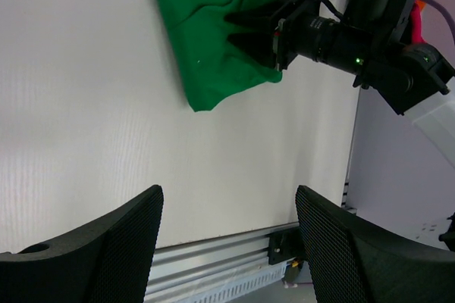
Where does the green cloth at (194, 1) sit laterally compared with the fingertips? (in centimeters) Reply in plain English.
Best guess: 5 cm left.

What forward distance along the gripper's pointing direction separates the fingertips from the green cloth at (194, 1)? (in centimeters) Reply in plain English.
Around 33 cm to go.

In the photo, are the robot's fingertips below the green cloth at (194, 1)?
Yes.

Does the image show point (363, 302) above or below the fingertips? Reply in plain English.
In the image, point (363, 302) is below the fingertips.

